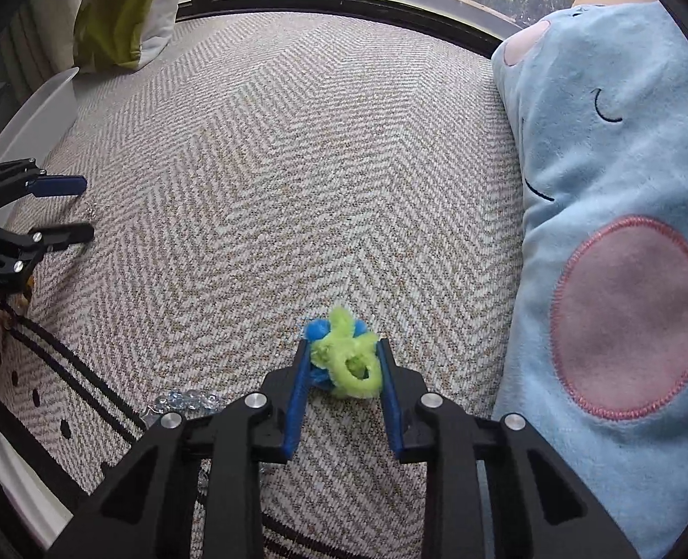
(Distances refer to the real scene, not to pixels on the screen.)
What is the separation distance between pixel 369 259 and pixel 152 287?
0.417 ft

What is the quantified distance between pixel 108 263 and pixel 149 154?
97 millimetres

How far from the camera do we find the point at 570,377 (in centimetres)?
7.5

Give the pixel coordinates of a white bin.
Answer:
(38, 113)

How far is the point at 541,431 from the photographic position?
0.074 meters

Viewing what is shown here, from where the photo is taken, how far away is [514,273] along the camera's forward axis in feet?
0.515

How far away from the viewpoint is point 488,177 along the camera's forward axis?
0.183 metres

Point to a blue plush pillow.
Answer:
(619, 250)

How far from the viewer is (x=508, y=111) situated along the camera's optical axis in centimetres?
18.4

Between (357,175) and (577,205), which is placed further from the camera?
(357,175)

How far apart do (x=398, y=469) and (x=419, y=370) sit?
0.175 feet

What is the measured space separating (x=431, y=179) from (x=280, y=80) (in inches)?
6.63

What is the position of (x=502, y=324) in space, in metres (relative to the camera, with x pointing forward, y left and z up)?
(0.145, -0.093, -0.026)

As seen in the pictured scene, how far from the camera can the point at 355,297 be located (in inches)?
5.68

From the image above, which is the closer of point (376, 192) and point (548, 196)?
point (548, 196)

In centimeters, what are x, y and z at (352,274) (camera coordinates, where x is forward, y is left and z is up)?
(14.8, -0.4, 0.3)

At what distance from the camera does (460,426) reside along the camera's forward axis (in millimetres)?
62

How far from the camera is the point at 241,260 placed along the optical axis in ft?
0.479

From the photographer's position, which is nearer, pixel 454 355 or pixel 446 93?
pixel 454 355
